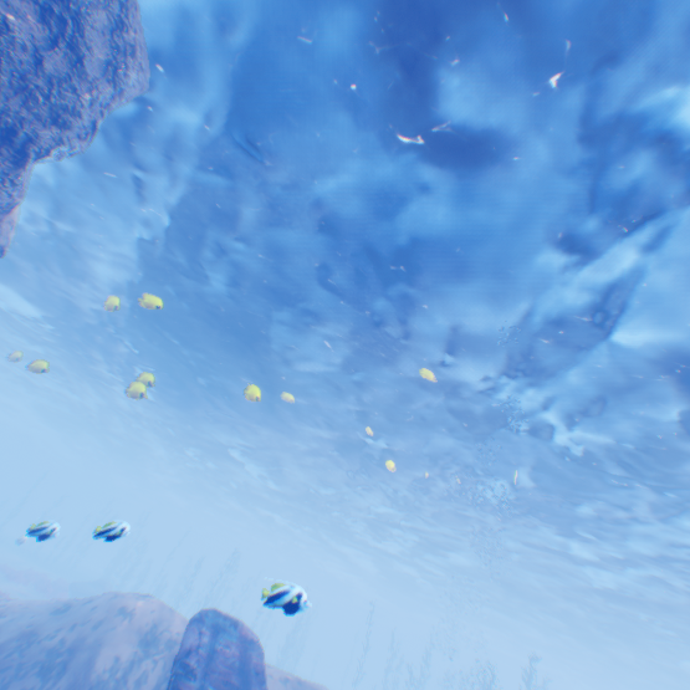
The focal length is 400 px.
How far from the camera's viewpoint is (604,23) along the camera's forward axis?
6.03 meters

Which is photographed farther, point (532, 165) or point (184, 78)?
point (184, 78)

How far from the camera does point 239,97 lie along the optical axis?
9132mm

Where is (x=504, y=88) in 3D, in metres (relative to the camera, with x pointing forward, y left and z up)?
(7.12, -2.84, 4.56)

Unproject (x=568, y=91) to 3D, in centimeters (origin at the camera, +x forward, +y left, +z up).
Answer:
(679, -383, 432)

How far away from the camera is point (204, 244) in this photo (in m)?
13.5

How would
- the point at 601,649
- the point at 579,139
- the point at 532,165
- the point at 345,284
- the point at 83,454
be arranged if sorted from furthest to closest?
1. the point at 83,454
2. the point at 601,649
3. the point at 345,284
4. the point at 532,165
5. the point at 579,139

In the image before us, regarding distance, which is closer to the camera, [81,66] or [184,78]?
[81,66]

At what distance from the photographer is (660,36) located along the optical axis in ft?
19.4

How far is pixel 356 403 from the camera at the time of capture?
17.9m

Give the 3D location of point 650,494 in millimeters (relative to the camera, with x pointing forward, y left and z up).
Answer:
(14704, -11578, -5654)

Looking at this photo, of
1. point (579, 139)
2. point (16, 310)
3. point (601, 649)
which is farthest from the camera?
point (601, 649)

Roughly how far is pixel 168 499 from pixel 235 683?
225ft

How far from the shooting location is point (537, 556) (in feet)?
78.8

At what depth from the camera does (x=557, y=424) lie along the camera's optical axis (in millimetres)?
13657

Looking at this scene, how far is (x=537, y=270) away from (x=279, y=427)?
1772cm

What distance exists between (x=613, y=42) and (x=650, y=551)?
69.7 feet

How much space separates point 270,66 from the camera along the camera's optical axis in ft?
27.4

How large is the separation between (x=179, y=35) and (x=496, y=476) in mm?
19063

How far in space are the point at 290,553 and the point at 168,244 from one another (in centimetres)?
6237

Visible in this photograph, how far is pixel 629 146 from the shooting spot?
23.1 feet

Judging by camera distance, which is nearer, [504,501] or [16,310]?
[504,501]

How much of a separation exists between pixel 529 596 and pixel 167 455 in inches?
1403
